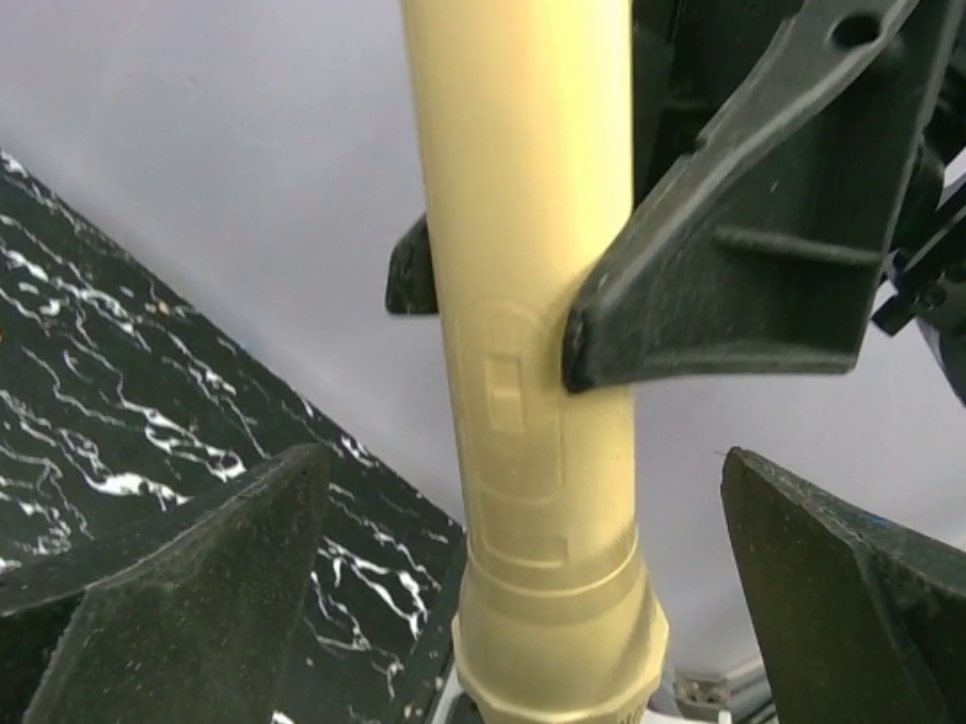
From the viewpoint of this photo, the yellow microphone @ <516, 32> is 8.9 cm away.
